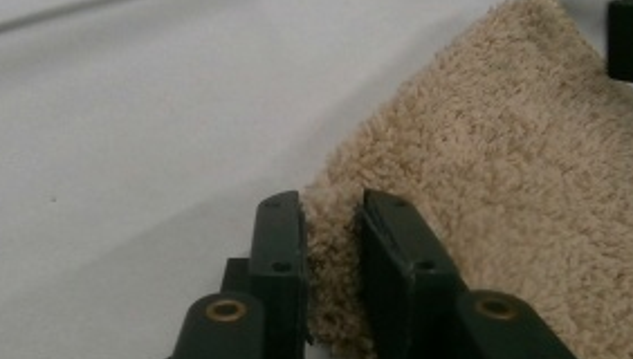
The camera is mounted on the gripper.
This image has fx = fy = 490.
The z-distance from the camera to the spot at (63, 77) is 0.119 metres.
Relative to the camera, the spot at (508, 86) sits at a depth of 0.130 metres.
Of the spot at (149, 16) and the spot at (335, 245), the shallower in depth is the spot at (335, 245).
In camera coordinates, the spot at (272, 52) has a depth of 0.144 metres.
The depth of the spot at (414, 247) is 0.077 metres.
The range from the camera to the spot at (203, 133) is 0.123 metres.
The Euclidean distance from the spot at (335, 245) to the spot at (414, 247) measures 0.019 metres.
